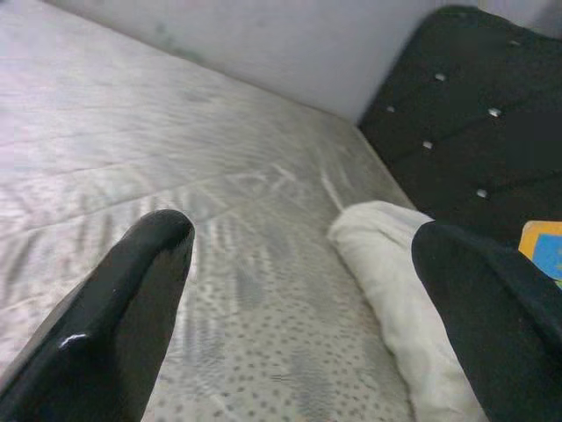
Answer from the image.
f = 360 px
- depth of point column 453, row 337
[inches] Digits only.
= 3.4
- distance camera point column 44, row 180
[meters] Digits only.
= 0.575
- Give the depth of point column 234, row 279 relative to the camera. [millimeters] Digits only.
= 594
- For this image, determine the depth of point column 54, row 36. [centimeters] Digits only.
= 95.8
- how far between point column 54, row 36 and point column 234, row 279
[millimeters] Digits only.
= 877
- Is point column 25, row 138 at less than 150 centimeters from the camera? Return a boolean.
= true
